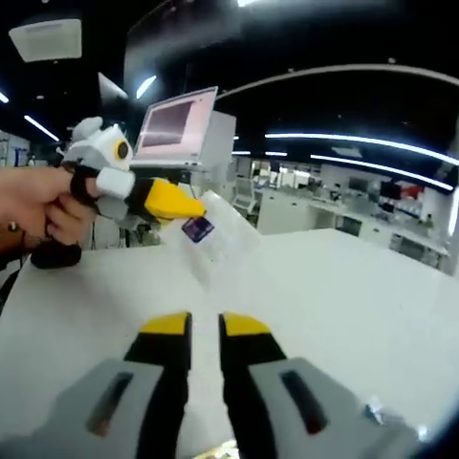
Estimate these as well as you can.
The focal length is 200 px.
Question: Please work out how wide the small dark label is. [mm]
Answer: 20 millimetres.

Question: Find the distance between the laptop at (178,124) and the white table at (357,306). [mm]
Answer: 654 millimetres.

Question: Which is closest to the camera between the laptop and the small dark label?
Answer: The small dark label.

Question: What's the distance to the white table from the camera position (mm)?
Answer: 246 millimetres.

